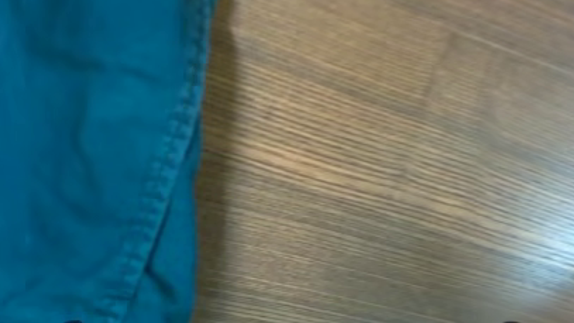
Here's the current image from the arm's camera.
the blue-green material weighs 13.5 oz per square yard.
Work out how far the spot at (0, 140) is from the camera's viewpoint. Report lengths in cm.
Answer:
~15.4 cm
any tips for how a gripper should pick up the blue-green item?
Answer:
pinch a fold or the thick edge gently and lift slowly so it doesn't slip or drag.
dist the point at (487, 34) to the spot at (0, 140) in cm?
Answer:
~23.1 cm
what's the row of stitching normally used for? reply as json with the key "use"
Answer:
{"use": "holding pieces of fabric together"}
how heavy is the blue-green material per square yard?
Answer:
13.5 oz
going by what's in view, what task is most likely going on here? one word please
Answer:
folding
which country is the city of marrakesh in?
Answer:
marrakesh is in morocco.
